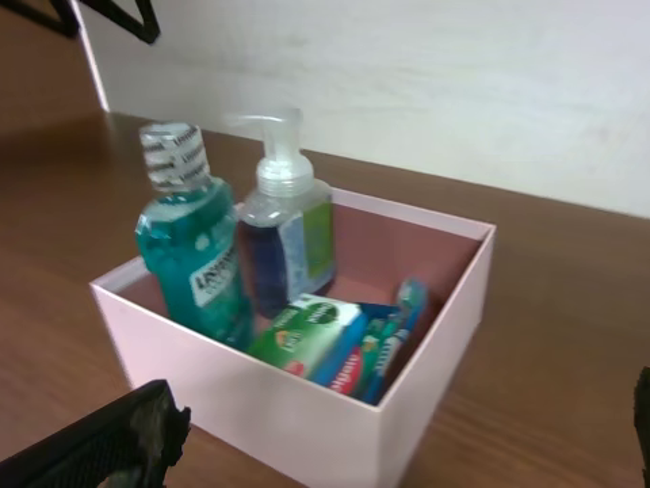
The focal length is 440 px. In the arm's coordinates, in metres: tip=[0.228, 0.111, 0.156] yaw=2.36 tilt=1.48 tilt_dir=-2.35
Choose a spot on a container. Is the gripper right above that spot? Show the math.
Container: pixel (424, 366)
Where the gripper would land: below the image
Gap right in the image: about 0.023 m
Gap up in the image: about 0.106 m
Image right, in the arm's axes = (cos(yaw), sin(yaw)) = (cos(2.36), sin(2.36)) = (-0.710, 0.704)
Image up, in the arm's axes = (-sin(yaw), cos(yaw)) = (-0.704, -0.710)
Move = gap right * image right + gap up * image up = 0.023 * (-0.710, 0.704) + 0.106 * (-0.704, -0.710) = (-0.091, -0.059) m
Target = tip + move = (0.228, 0.111) + (-0.091, -0.059) = (0.137, 0.052) m
Distance to move = sqrt((-0.091)^2 + (-0.059)^2) = 0.108 m
Lined up (within 0.02 m)? 0.108 >= 0.02, so no
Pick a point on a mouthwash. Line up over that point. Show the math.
Mouthwash: pixel (202, 265)
Where the gripper would land: below the image
Gap right in the image: about -0.110 m
Gap up in the image: about 0.157 m
Image right, in the arm's axes = (cos(yaw), sin(yaw)) = (cos(2.36), sin(2.36)) = (-0.710, 0.704)
Image up, in the arm's axes = (-sin(yaw), cos(yaw)) = (-0.704, -0.710)
Move = gap right * image right + gap up * image up = -0.110 * (-0.710, 0.704) + 0.157 * (-0.704, -0.710) = (-0.032, -0.189) m
Target = tip + move = (0.228, 0.111) + (-0.032, -0.189) = (0.196, -0.078) m
Distance to move = sqrt((-0.032)^2 + (-0.189)^2) = 0.192 m
Already lined up (within 0.02 m)? 0.192 >= 0.02, so no
